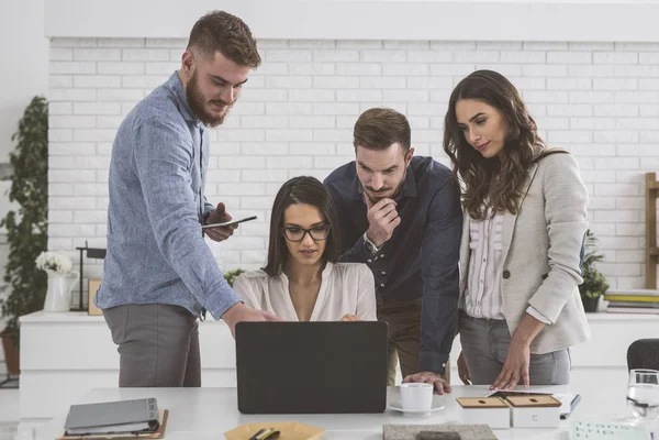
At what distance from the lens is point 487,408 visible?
1507 millimetres

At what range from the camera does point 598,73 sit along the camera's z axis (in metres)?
4.40

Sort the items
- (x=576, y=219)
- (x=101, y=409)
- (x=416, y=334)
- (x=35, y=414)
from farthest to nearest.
(x=35, y=414)
(x=416, y=334)
(x=576, y=219)
(x=101, y=409)

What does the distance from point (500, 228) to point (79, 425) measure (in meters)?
1.22

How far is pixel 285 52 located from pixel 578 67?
1.73m

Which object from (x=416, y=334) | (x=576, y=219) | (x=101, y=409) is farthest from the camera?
(x=416, y=334)

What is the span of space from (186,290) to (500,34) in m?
2.98

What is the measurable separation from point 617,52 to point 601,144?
22.0 inches

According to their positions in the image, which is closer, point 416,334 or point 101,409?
point 101,409

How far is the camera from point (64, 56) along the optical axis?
4238 millimetres

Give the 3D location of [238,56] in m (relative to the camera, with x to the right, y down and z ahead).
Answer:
(-0.23, -0.42, 1.91)

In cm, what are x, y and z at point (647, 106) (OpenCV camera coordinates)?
(189, -67, 440)

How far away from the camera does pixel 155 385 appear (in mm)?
1978

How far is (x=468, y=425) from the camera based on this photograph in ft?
4.70

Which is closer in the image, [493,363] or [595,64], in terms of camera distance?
[493,363]

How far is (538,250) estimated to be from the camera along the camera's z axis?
6.70ft

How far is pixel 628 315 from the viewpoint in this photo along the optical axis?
3885mm

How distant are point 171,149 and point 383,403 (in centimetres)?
81

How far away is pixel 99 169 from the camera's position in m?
4.24

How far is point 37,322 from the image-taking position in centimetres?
378

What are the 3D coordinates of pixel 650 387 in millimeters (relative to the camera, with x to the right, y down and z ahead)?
(638, 333, 1475)

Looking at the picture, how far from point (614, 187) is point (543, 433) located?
3208 mm

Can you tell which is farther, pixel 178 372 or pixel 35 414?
pixel 35 414
